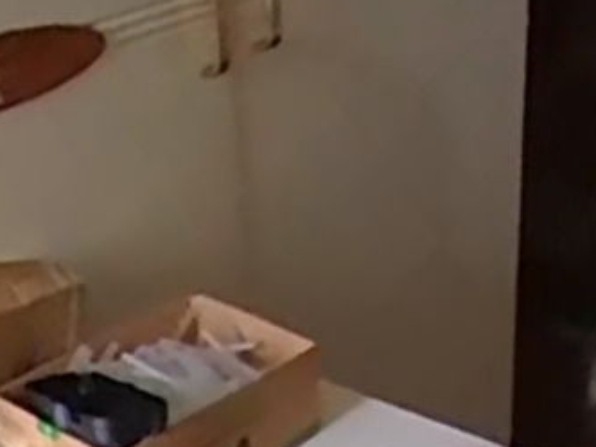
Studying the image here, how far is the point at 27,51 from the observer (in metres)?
0.789

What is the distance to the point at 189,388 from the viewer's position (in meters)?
0.797

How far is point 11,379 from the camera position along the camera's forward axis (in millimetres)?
789

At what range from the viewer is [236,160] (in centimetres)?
97.9

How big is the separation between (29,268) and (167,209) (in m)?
0.194

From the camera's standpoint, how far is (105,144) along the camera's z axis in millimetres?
942

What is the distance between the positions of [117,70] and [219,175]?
0.118 metres

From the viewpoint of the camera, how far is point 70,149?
3.076 ft

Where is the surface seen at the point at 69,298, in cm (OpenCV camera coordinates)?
(-15.0, 5.0, 79.2)

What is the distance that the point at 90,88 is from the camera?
0.928 metres

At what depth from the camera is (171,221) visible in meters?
0.973

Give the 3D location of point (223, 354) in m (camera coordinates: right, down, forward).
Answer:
(-0.052, 0.092, 0.835)

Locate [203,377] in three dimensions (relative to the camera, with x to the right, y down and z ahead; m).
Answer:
(-0.063, 0.105, 0.810)

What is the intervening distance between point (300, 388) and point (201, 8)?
11.64 inches

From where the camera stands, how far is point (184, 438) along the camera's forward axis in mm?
729
